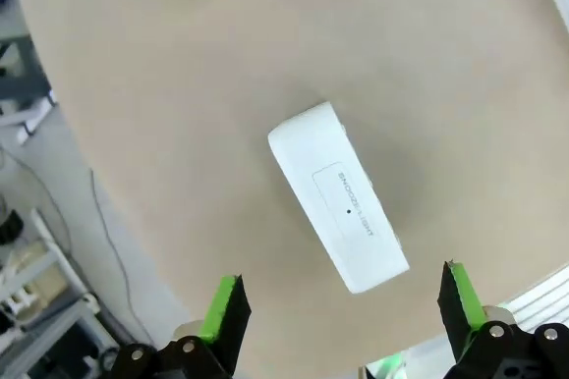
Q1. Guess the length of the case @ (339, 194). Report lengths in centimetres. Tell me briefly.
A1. Probably 13.2cm.

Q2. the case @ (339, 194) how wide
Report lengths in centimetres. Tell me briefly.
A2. Around 4.8cm across.

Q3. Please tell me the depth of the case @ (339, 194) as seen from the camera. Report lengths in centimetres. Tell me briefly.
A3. Estimated at 23.1cm.

